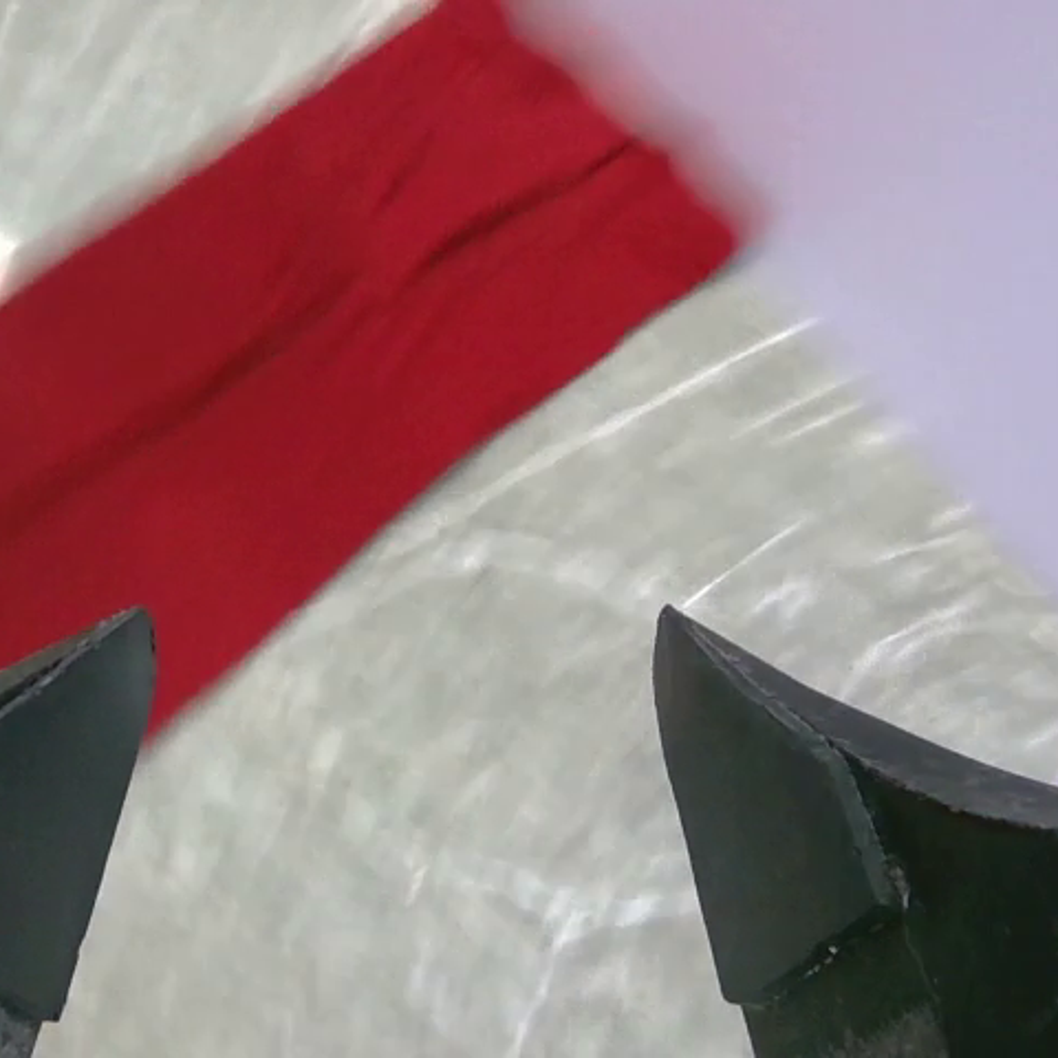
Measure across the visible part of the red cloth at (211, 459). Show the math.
Physical size: about 23.5 cm
Endpoints: (68, 257), (308, 597)
Apparent size = sqrt((308 - 68)^2 + (597 - 257)^2) = 416 px
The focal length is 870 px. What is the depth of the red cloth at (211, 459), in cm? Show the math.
Distance from the camera = focal length * physical size / apparent size = 870 * 23.5 / 416 = 49.1 cm
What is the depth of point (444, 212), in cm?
51.5
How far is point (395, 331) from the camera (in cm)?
51.0
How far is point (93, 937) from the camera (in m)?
0.434
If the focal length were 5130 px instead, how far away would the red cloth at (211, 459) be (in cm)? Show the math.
Distance from the camera = focal length * physical size / apparent size = 5130 * 23.5 / 416 = 289.8 cm
